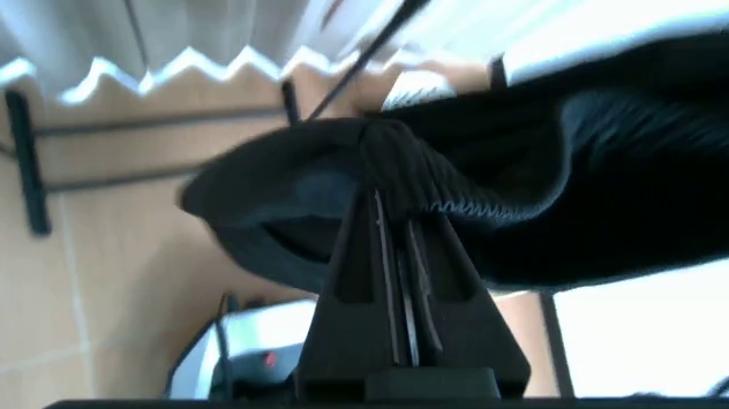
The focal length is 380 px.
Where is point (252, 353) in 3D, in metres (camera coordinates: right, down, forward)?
(-0.288, 0.380, 0.958)

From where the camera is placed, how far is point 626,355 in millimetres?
1422

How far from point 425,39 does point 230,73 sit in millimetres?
679

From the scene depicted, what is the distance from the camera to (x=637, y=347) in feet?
4.542

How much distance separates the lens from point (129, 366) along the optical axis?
3.361ft

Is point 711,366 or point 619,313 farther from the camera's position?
point 619,313

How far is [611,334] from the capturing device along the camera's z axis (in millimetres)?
1457

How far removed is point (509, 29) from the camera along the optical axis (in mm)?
1371

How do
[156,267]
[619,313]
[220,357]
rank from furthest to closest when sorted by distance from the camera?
1. [619,313]
2. [156,267]
3. [220,357]

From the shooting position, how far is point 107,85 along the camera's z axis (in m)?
1.093

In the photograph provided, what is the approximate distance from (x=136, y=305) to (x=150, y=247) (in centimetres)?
16.8

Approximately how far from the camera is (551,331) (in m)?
1.628

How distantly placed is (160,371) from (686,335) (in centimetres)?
166.2

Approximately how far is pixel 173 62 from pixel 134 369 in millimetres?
899

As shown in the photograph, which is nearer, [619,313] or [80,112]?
[80,112]

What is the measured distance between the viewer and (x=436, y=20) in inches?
47.02

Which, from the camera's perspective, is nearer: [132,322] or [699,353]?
[132,322]

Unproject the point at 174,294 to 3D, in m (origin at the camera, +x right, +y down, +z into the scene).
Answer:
(-0.556, 0.263, 1.091)

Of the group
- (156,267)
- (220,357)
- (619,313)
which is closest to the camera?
(220,357)

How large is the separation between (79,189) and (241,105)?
527 mm

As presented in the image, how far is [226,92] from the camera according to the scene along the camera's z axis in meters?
1.227

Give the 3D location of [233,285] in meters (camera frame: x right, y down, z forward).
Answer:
(-0.404, 0.248, 1.156)

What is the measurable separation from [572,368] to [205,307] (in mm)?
1531
